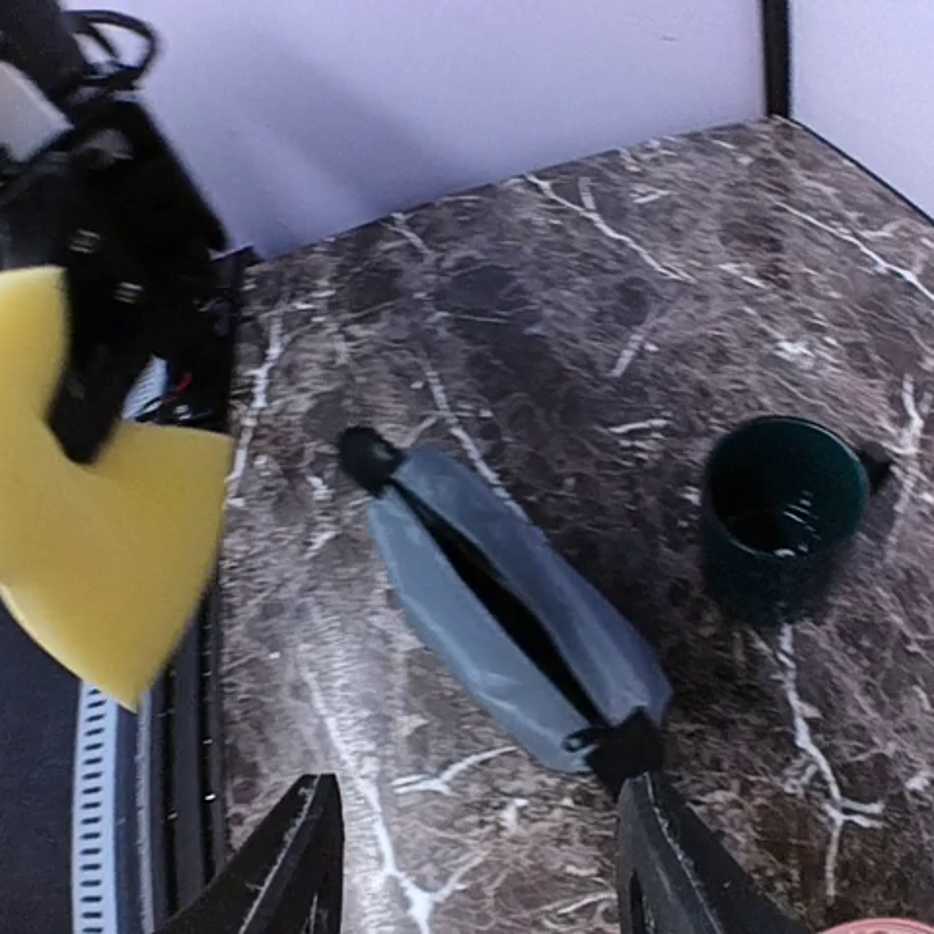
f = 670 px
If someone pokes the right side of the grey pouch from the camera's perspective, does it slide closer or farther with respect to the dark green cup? farther
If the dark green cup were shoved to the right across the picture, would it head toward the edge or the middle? the edge
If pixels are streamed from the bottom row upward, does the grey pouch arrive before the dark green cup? yes
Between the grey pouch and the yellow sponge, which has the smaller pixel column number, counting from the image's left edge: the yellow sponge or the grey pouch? the yellow sponge
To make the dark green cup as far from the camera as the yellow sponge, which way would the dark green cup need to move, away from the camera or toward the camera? toward the camera
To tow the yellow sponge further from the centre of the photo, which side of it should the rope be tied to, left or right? left
